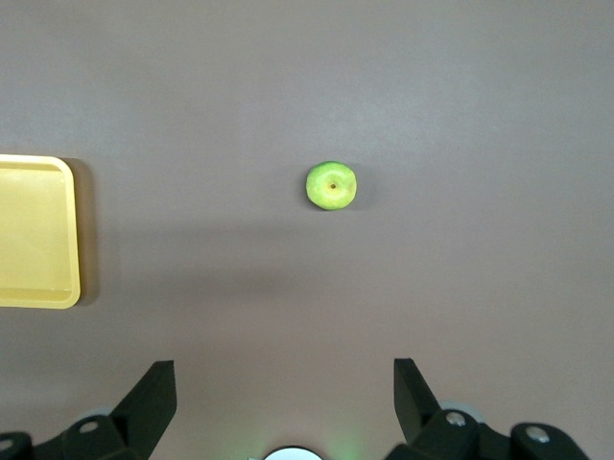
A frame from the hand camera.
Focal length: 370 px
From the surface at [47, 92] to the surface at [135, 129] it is sixteen centimetres.
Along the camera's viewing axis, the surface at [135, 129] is sixty-two centimetres out.
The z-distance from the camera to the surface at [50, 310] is sixty-eight centimetres.
